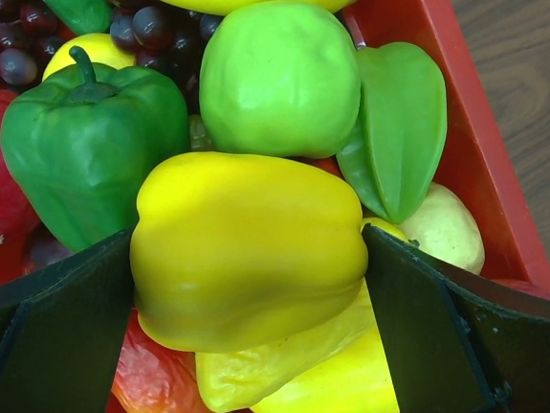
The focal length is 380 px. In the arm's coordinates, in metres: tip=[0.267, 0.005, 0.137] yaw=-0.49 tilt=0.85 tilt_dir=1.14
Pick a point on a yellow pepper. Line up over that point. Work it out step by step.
Yellow pepper: at (247, 240)
Where the gripper would land: (250, 234)
Gap right in the image ≈ 0.001 m
Gap up in the image ≈ 0.002 m
Image right, in the arm's axes = (cos(yaw), sin(yaw)) = (cos(-0.49), sin(-0.49)) = (0.882, -0.471)
Image up, in the arm's axes = (-sin(yaw), cos(yaw)) = (0.471, 0.882)
Move = gap right · image right + gap up · image up = 0.001 · (0.882, -0.471) + 0.002 · (0.471, 0.882) = (0.002, 0.001) m
New position = tip + move = (0.267, 0.005) + (0.002, 0.001) = (0.269, 0.006) m
Length of the move = √(0.002² + 0.001²) = 0.002 m
Lined up already (within 0.02 m)? 0.002 < 0.02, so yes
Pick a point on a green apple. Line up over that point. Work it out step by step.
Green apple: at (280, 78)
Where the gripper would land: (250, 234)
Gap right in the image ≈ 0.012 m
Gap up in the image ≈ 0.061 m
Image right, in the arm's axes = (cos(yaw), sin(yaw)) = (cos(-0.49), sin(-0.49)) = (0.882, -0.471)
Image up, in the arm's axes = (-sin(yaw), cos(yaw)) = (0.471, 0.882)
Move = gap right · image right + gap up · image up = 0.012 · (0.882, -0.471) + 0.061 · (0.471, 0.882) = (0.039, 0.048) m
New position = tip + move = (0.267, 0.005) + (0.039, 0.048) = (0.306, 0.053) m
Length of the move = √(0.039² + 0.048²) = 0.062 m
Lined up already (within 0.02 m)? 0.062 ≥ 0.02, so no
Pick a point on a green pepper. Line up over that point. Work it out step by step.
Green pepper: at (84, 145)
Where the gripper would land: (250, 234)
Gap right in the image ≈ -0.062 m
Gap up in the image ≈ 0.034 m
Image right, in the arm's axes = (cos(yaw), sin(yaw)) = (cos(-0.49), sin(-0.49)) = (0.882, -0.471)
Image up, in the arm's axes = (-sin(yaw), cos(yaw)) = (0.471, 0.882)
Move = gap right · image right + gap up · image up = -0.062 · (0.882, -0.471) + 0.034 · (0.471, 0.882) = (-0.039, 0.059) m
New position = tip + move = (0.267, 0.005) + (-0.039, 0.059) = (0.228, 0.064) m
Length of the move = √((-0.039)² + 0.059²) = 0.071 m
Lined up already (within 0.02 m)? 0.071 ≥ 0.02, so no
